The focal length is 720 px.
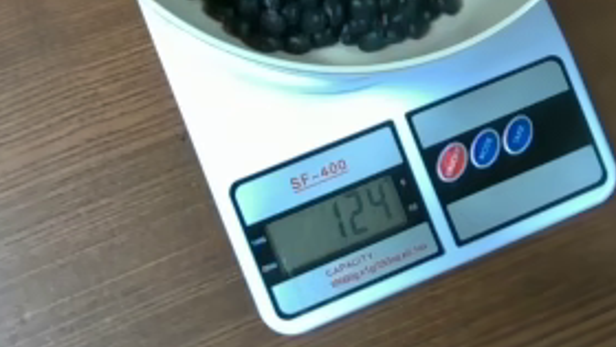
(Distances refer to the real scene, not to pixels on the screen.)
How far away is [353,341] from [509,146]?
0.098 metres

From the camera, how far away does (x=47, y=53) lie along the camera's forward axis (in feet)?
0.969

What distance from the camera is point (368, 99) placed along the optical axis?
273 mm

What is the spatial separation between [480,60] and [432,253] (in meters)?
0.078

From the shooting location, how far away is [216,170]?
270 mm

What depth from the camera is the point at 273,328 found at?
271mm

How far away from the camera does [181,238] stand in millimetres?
289

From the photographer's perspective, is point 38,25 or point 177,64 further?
point 38,25

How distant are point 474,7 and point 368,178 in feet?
0.247

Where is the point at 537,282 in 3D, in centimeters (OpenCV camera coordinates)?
(9.4, 4.4, 29.1)

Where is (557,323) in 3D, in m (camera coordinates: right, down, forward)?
(0.101, 0.061, 0.290)

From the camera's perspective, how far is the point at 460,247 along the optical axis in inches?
10.87

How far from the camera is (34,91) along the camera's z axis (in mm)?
293

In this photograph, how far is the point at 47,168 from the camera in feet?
0.953

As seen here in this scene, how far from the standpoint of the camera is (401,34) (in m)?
0.253

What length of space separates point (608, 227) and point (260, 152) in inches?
5.82

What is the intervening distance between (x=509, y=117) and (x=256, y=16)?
0.351 ft

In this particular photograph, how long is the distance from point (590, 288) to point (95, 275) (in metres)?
0.199

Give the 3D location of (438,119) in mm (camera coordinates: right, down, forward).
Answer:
(51, -21, 275)
